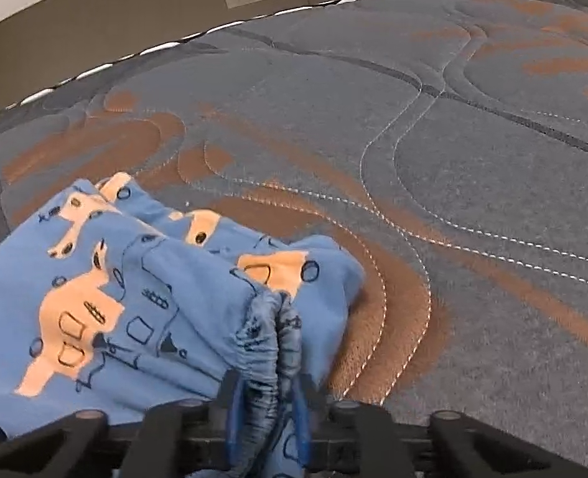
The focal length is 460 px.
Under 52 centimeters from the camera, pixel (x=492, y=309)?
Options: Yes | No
Yes
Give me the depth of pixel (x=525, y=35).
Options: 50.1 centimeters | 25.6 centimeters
50.1 centimeters
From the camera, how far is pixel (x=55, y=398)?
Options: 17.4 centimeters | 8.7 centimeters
17.4 centimeters
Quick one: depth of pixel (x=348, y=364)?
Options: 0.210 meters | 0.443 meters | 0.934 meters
0.210 meters
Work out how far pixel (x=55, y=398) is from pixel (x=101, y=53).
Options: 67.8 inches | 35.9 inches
67.8 inches
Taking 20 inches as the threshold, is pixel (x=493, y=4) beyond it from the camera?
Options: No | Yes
Yes
